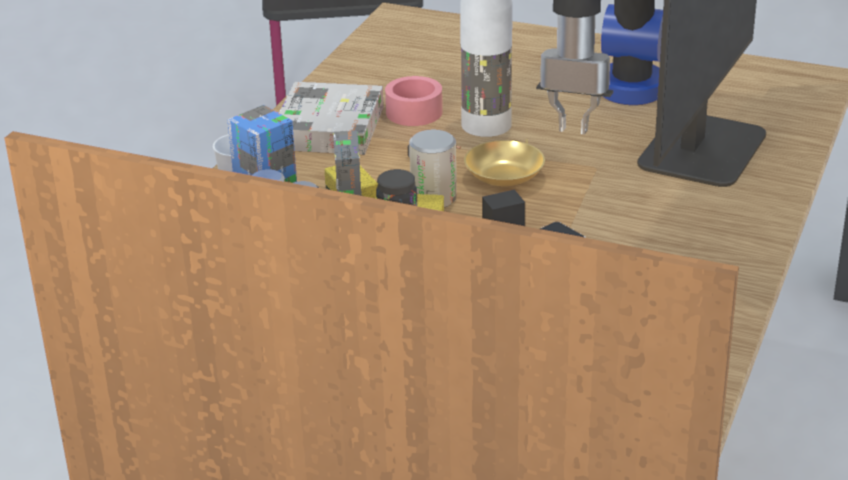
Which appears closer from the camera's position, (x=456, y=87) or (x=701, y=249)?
(x=701, y=249)

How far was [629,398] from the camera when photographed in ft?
6.193

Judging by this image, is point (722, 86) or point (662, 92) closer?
point (662, 92)

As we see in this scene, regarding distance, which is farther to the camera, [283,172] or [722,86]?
[722,86]

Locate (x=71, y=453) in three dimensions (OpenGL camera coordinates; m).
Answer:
(-0.536, -0.325, -2.348)

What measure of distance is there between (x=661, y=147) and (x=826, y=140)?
42.3 cm

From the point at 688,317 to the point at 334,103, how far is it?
1.079 meters

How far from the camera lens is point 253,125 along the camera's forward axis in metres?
2.334

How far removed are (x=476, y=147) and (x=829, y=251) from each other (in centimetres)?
165.2

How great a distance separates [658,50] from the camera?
2723 mm

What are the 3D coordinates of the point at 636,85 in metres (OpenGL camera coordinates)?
(0.380, 0.276, -2.759)

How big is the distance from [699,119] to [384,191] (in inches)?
24.15

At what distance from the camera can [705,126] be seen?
2628mm

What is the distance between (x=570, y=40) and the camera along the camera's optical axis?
2.265 m

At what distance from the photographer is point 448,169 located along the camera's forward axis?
2445 mm

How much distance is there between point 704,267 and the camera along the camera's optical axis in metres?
1.757

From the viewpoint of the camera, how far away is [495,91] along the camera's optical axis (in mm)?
2640

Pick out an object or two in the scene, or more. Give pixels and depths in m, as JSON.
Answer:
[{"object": "bowl", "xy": [504, 162], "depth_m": 2.592}, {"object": "block", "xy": [504, 208], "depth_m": 2.369}]
